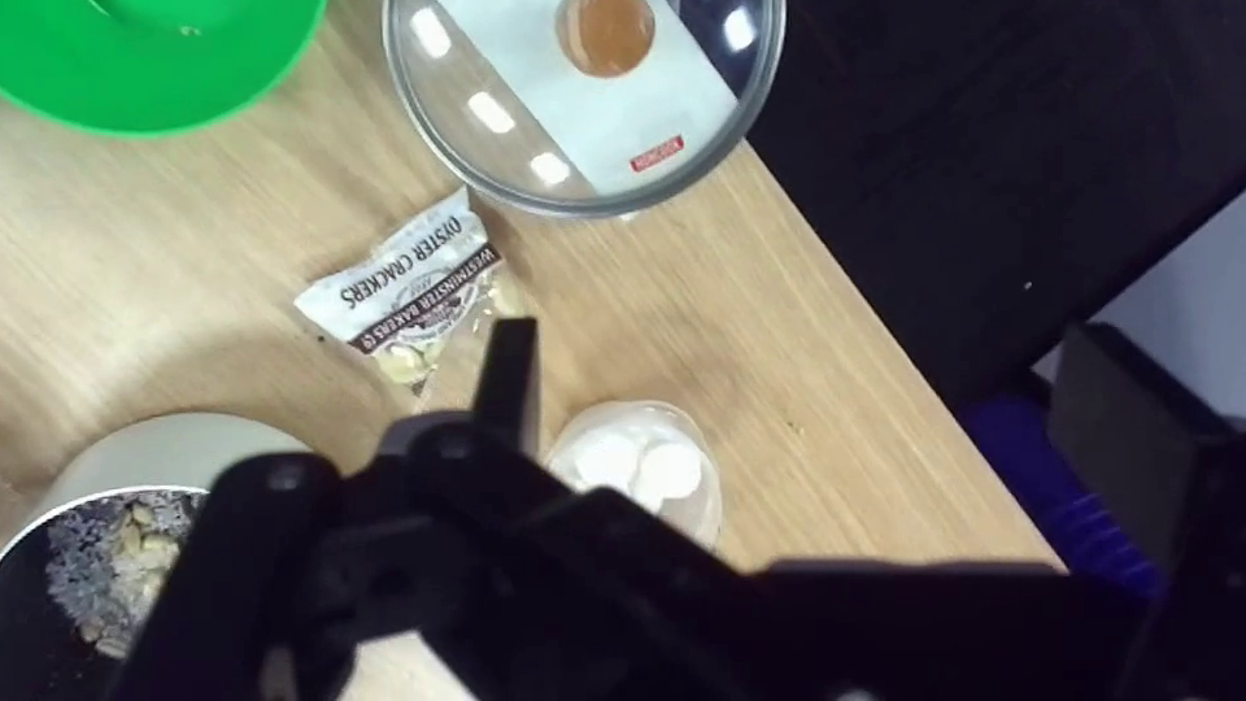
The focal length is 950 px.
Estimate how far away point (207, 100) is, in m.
0.394
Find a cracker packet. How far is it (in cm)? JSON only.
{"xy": [415, 300], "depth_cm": 46.8}
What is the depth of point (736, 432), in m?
0.542
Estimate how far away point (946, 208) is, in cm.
131.1
